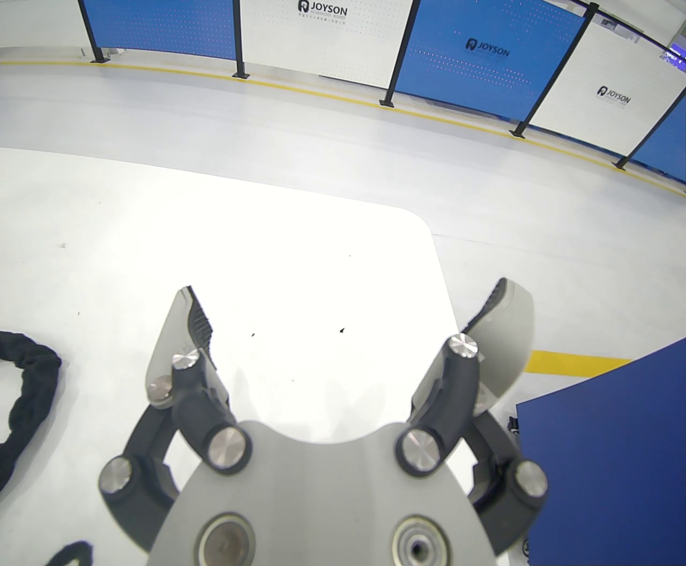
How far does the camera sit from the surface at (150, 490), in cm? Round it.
About 6 cm from the camera.
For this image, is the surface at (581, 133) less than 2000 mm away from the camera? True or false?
False
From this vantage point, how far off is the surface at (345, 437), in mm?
Somewhere near 214 mm.
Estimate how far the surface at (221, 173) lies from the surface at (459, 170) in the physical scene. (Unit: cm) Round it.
About 168 cm apart.
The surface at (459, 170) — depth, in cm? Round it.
Looks like 191 cm.
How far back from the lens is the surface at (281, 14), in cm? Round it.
About 201 cm.
